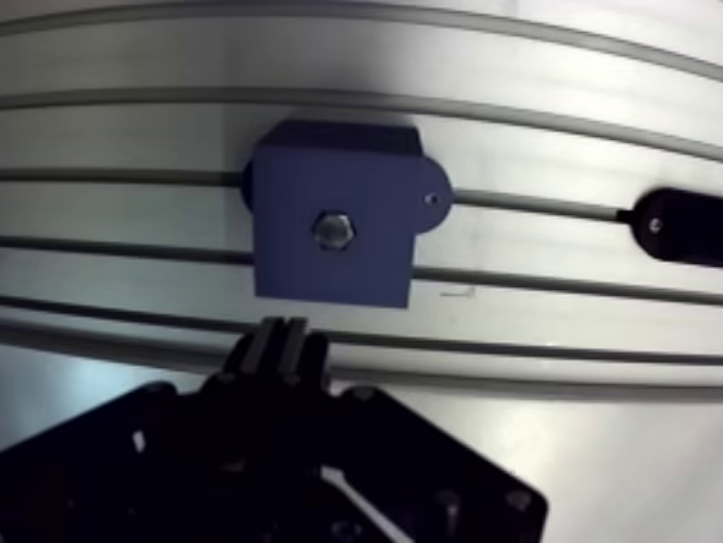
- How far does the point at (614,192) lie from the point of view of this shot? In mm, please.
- 301 mm
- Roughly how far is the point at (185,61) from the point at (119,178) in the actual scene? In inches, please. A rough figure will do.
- 3 in
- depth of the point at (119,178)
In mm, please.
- 323 mm
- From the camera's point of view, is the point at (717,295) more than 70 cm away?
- Nope
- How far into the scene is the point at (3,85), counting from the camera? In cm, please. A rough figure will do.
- 29 cm
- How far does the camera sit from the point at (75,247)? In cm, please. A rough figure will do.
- 34 cm
